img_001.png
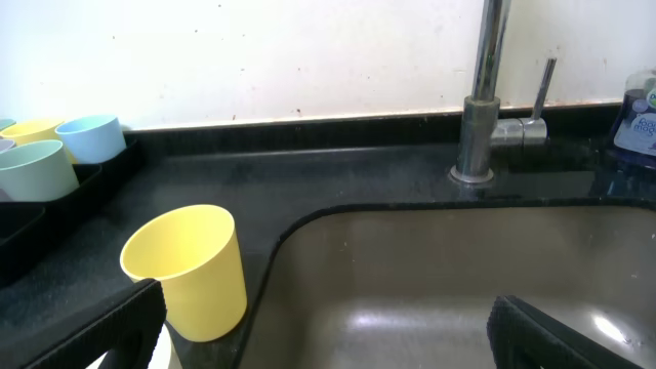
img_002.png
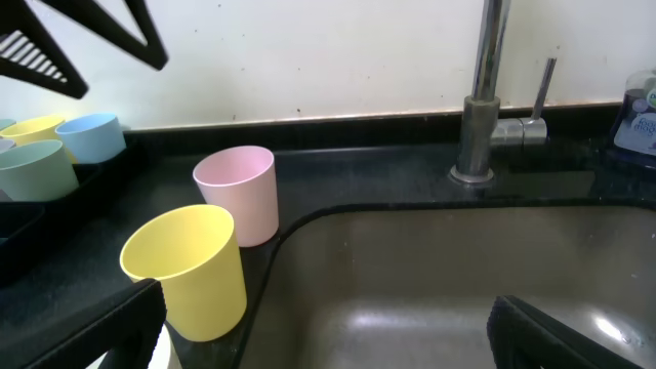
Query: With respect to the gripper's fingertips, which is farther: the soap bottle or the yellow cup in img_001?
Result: The soap bottle
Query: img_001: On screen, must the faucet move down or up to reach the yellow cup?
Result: Down
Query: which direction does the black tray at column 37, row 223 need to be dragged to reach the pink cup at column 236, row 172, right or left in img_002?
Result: Right
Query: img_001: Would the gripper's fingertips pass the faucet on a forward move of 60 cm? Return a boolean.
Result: True
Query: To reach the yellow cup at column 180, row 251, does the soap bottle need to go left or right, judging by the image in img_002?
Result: Left
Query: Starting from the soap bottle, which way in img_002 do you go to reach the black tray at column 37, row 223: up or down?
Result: Down
